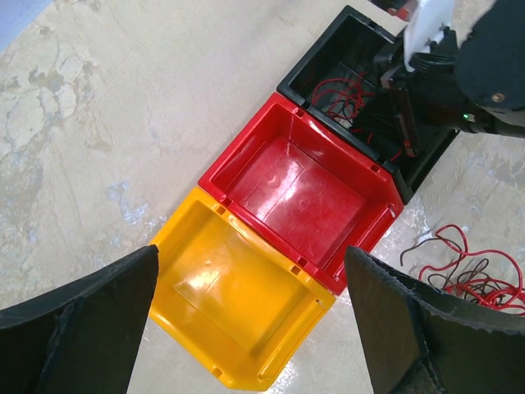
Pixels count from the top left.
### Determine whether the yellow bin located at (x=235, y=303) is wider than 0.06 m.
Yes.

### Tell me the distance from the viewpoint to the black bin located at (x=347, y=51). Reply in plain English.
The estimated depth of the black bin located at (x=347, y=51) from the camera is 0.364 m.

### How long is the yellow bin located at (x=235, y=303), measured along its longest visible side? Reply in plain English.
The length of the yellow bin located at (x=235, y=303) is about 0.179 m.

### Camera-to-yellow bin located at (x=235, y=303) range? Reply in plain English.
The estimated depth of the yellow bin located at (x=235, y=303) from the camera is 0.360 m.

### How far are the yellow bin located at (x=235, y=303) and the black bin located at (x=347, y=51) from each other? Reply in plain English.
Straight-line distance, the yellow bin located at (x=235, y=303) to the black bin located at (x=347, y=51): 0.313 m.

